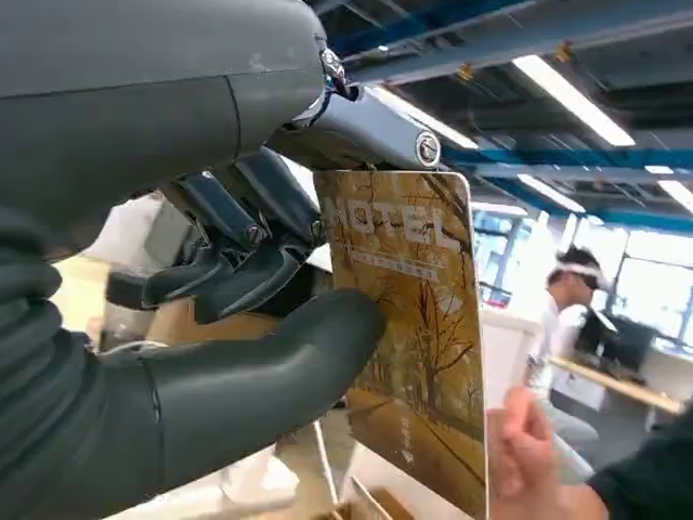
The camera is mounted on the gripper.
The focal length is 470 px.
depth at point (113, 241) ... 147 cm.
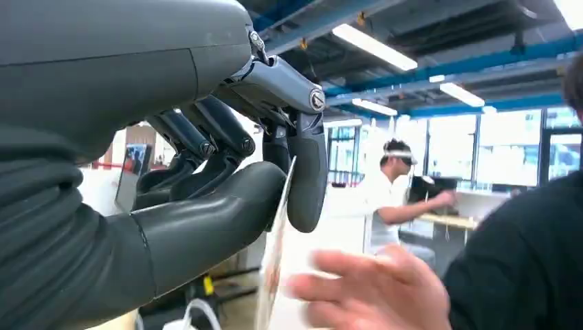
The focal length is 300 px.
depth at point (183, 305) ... 52 cm.
